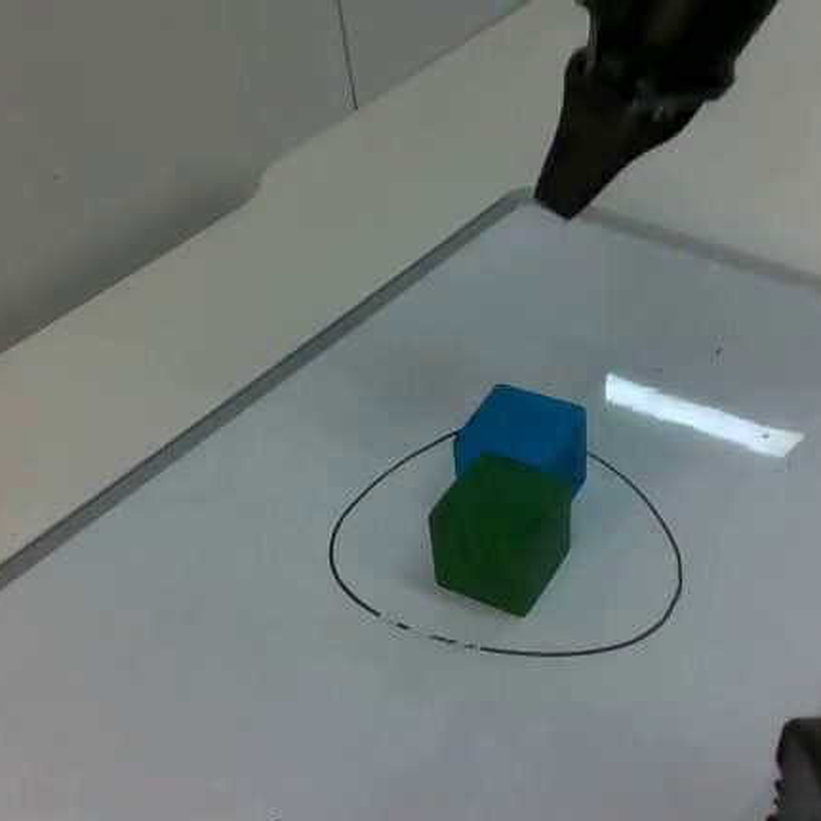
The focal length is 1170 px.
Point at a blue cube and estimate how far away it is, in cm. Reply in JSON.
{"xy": [524, 435], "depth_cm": 55.9}
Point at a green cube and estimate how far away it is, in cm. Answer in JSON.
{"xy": [498, 536], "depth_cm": 51.3}
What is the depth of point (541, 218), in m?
0.809
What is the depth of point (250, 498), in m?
0.632
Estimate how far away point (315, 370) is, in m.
0.711
